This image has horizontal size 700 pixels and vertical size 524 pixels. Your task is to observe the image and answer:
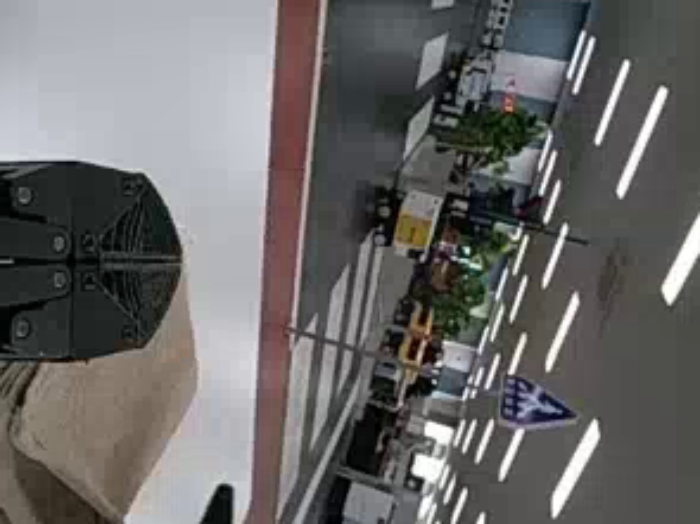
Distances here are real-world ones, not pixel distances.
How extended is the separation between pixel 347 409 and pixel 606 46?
808.7cm

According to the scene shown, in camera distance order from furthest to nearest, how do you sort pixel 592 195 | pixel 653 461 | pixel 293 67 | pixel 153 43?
1. pixel 592 195
2. pixel 653 461
3. pixel 293 67
4. pixel 153 43

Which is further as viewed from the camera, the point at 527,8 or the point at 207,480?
the point at 527,8

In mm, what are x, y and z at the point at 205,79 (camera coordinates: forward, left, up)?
(434, 122, 155)

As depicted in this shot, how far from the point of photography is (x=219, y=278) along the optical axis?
0.56 meters

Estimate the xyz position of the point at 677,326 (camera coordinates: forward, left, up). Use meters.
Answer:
(3.785, -2.435, -0.477)

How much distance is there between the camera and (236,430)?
2.443ft

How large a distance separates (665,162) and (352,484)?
6539mm

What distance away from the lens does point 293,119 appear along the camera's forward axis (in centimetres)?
293.8

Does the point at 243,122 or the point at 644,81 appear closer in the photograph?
the point at 243,122

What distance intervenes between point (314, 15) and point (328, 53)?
352 mm

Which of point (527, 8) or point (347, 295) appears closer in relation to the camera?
point (347, 295)

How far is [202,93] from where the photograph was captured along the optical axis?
43.7 cm

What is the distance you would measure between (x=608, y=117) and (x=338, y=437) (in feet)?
20.60

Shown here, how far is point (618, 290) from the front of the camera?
528.7 centimetres

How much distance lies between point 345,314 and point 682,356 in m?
3.23

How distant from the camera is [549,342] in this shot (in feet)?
25.05

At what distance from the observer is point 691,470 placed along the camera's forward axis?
10.178ft

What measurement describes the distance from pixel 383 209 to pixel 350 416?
3760 millimetres

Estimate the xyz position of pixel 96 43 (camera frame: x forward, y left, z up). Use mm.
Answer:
(316, 157, 135)

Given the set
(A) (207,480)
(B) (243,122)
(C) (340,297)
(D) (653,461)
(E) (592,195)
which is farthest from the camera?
(E) (592,195)

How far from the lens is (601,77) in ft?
29.77

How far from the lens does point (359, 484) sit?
27.588 ft
